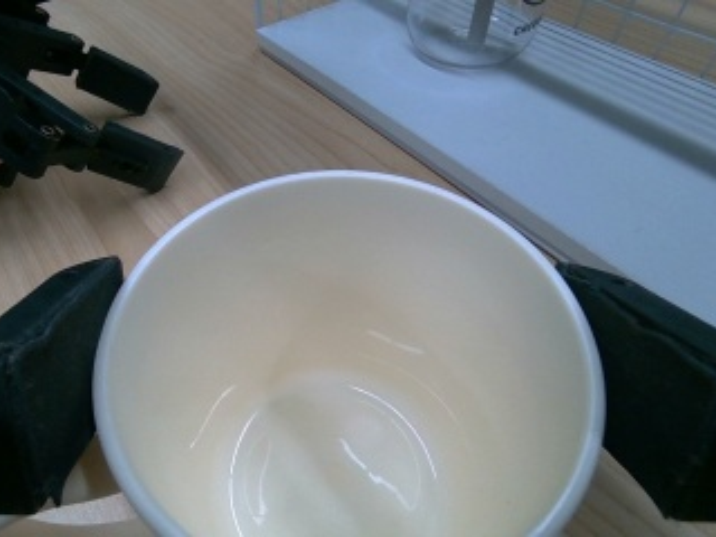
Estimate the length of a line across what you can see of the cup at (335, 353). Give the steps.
True span: about 8.1 cm
Endpoints: (97, 353), (596, 353)
Span in the image = 596 - 97 = 499 px
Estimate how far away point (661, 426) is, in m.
0.069
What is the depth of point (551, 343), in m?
0.085
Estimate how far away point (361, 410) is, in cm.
12.8
